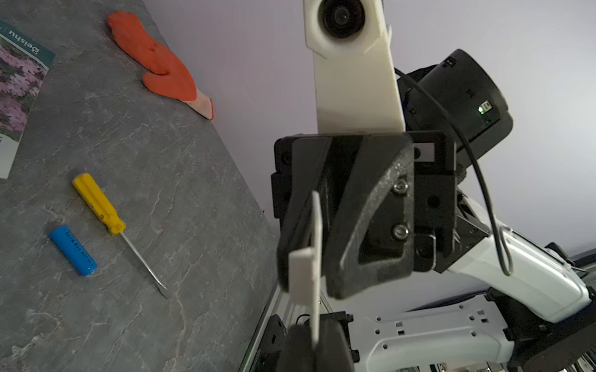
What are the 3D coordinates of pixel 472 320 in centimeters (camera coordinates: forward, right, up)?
(38.5, 21.3, -15.2)

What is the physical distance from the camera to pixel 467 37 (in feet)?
1.841

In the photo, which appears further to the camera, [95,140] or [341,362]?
[95,140]

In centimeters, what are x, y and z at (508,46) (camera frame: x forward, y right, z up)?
(55.5, 39.2, 24.4)

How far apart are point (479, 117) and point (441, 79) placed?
0.036m

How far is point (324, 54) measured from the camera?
0.433 feet

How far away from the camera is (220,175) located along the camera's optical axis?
589mm

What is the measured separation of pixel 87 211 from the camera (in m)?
0.335

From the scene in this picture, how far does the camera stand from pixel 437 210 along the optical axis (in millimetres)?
143

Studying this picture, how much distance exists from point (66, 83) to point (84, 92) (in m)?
0.022

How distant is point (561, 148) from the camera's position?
589 millimetres

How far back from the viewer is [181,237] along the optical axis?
43.8cm

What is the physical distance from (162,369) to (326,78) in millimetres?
336

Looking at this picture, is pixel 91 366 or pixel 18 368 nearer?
pixel 18 368

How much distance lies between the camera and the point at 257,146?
0.672m

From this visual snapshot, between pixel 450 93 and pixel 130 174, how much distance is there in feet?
1.235

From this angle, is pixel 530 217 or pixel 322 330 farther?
pixel 530 217

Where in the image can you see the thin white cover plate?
(307, 274)
